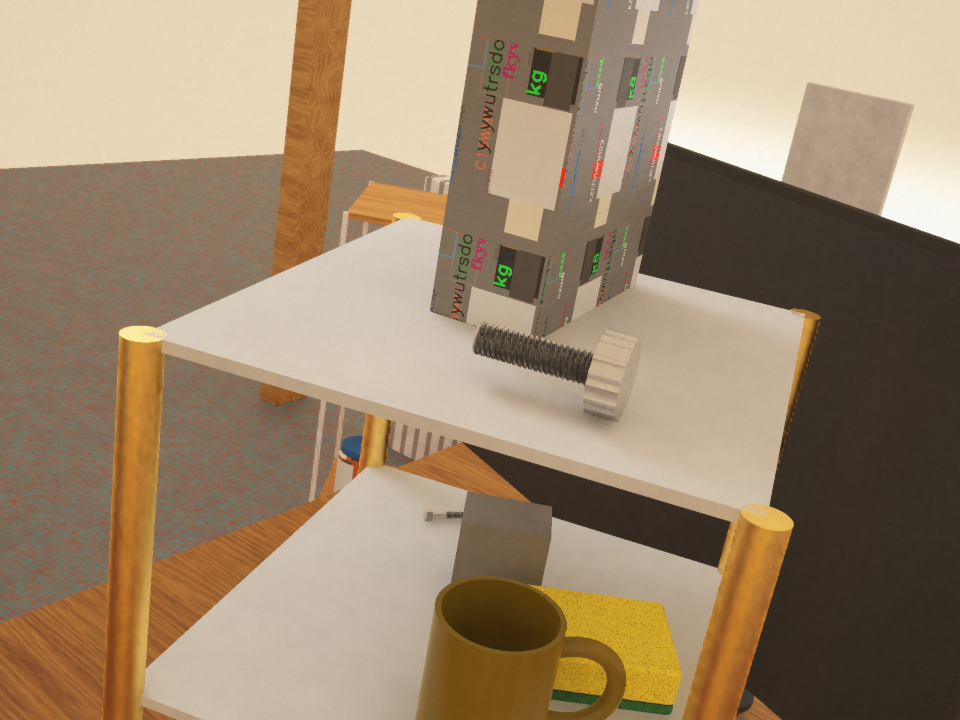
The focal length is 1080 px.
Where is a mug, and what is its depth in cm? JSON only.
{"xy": [500, 675], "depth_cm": 49.9}
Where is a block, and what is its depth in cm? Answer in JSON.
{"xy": [503, 539], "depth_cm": 65.2}
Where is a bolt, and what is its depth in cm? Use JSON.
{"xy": [440, 515], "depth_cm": 75.5}
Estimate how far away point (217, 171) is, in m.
5.67
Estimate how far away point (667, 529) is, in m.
0.91
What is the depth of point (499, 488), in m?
1.25
